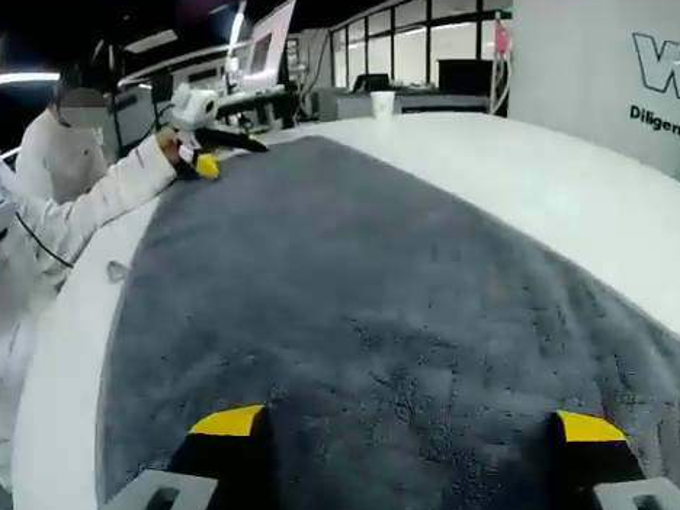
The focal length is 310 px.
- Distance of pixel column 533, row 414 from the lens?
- Approx. 9.5cm
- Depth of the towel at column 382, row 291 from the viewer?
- Approx. 17.9cm
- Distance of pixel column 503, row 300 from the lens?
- Approx. 15.7cm
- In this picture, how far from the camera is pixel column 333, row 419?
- Approx. 11.3cm
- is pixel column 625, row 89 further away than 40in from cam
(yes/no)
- Yes
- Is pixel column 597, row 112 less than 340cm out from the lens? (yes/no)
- Yes
